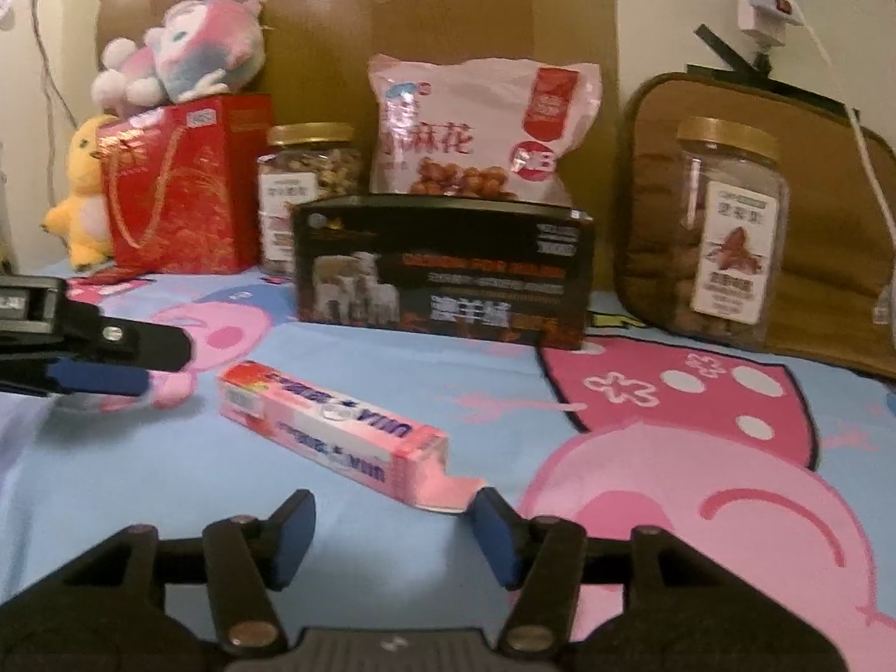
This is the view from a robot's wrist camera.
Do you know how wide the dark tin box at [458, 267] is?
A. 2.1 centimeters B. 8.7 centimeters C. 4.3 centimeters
B
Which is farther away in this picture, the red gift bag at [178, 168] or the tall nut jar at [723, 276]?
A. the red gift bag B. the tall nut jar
A
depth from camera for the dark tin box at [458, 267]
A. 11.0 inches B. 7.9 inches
A
